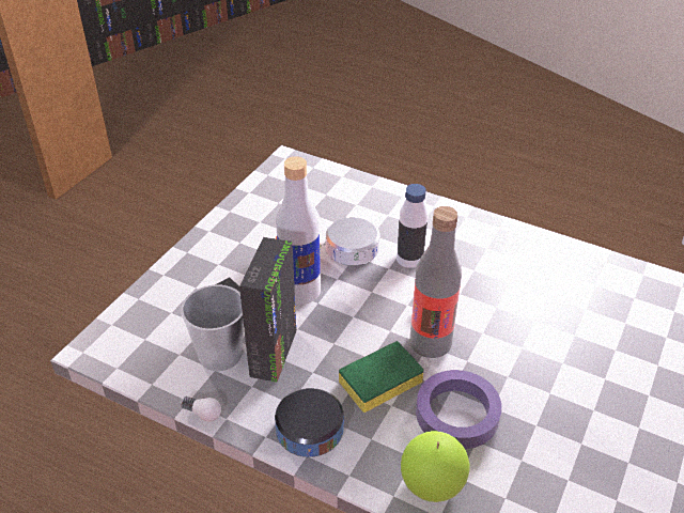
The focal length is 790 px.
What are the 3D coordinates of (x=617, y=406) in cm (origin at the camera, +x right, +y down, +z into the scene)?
(36.0, 19.7, 102.8)

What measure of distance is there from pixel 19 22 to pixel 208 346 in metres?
1.78

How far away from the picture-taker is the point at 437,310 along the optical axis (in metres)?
1.03

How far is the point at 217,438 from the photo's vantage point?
0.99 meters

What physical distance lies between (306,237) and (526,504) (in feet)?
1.45

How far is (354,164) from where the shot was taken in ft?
9.70

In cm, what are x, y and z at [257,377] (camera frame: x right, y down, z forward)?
(-11.3, 16.2, 106.0)

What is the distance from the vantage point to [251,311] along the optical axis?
97.5 centimetres

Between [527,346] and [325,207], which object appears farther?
[325,207]

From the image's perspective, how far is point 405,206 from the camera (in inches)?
45.78

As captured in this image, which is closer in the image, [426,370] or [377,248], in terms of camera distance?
[426,370]

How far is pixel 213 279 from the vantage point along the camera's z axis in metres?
1.21

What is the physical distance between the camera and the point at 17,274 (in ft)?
8.20

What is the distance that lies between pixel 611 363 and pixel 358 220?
43.8cm

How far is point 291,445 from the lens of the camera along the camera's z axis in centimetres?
95.8

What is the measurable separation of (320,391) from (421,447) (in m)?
0.16

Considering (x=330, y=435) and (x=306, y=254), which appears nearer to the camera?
(x=330, y=435)
